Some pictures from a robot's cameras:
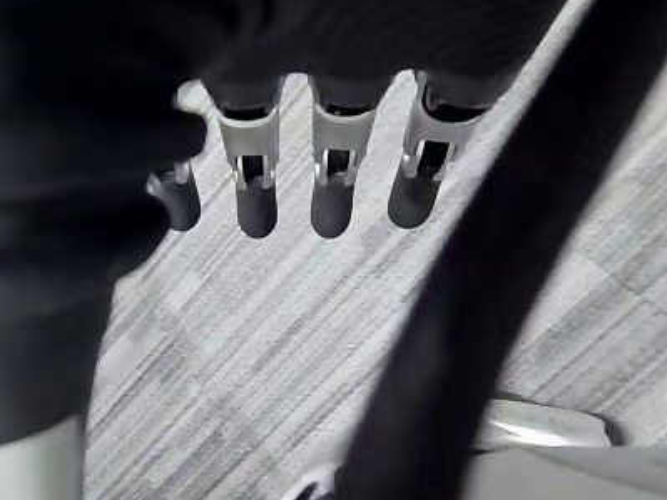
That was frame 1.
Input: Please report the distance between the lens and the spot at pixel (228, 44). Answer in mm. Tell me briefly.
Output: Depth: 65 mm.
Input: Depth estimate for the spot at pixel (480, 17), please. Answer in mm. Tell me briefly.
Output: 83 mm from the camera.
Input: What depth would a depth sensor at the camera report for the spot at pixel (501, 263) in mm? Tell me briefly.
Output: Close to 77 mm.
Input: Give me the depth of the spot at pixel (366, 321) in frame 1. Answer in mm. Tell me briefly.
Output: It's about 710 mm away.
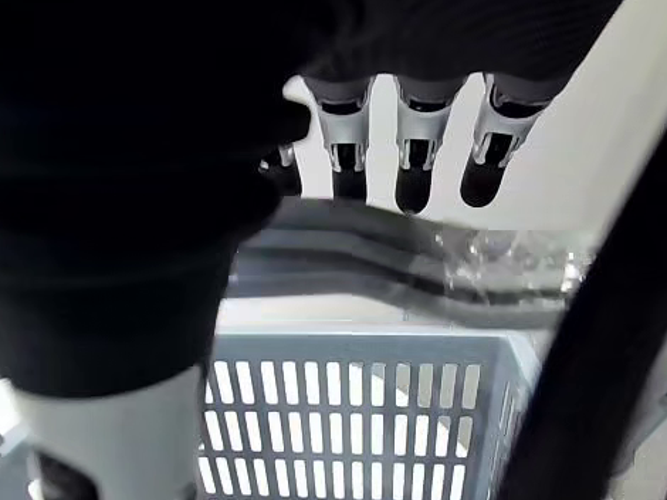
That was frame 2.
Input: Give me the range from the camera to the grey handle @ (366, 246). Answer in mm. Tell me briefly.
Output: Maybe 103 mm.
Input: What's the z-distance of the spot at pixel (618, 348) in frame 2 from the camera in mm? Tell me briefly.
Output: Roughly 59 mm from the viewpoint.
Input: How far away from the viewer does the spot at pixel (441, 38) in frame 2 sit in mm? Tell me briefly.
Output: Its depth is about 76 mm.
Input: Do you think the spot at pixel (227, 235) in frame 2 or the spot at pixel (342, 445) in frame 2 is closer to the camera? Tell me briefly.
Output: Looks like the spot at pixel (227, 235) in frame 2.
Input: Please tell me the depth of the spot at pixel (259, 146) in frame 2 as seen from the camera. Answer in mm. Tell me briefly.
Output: The depth is 60 mm.
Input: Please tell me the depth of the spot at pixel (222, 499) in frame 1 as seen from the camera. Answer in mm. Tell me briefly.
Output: I'd say 713 mm.
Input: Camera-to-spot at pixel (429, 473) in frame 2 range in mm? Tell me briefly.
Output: I'd estimate 279 mm.
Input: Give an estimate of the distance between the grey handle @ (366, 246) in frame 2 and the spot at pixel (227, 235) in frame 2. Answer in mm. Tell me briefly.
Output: Approximately 48 mm.
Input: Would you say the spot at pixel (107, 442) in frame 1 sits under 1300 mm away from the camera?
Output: yes
